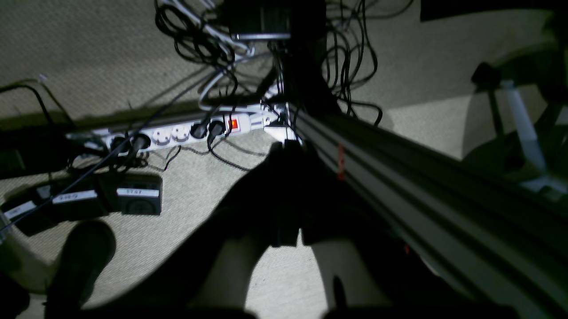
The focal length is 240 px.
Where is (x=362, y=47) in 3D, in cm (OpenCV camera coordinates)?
(20.2, -31.7, 66.1)

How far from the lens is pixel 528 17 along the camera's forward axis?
72.9 cm

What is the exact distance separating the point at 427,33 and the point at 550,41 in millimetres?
469

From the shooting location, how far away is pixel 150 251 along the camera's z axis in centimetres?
81.5

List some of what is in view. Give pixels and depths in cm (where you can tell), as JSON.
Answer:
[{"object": "glowing red switch", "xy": [233, 124], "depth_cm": 61.2}, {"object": "long grey aluminium rail", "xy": [421, 199]}, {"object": "white power strip", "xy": [177, 132], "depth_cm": 58.2}]

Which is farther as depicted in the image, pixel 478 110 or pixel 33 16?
pixel 478 110

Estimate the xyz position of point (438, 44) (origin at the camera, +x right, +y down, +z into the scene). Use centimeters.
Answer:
(44.1, -34.9, 70.6)

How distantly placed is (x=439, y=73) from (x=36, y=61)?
1.066 meters

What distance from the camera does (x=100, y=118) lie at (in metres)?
0.605

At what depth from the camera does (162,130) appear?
57.1cm

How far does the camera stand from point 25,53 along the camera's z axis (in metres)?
0.525

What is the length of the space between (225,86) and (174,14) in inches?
7.36

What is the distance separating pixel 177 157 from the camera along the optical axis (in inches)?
27.57

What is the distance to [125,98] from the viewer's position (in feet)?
1.979

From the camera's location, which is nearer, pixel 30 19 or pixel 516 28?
pixel 30 19

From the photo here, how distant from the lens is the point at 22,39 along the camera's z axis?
0.514m

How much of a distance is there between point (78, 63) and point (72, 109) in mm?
114
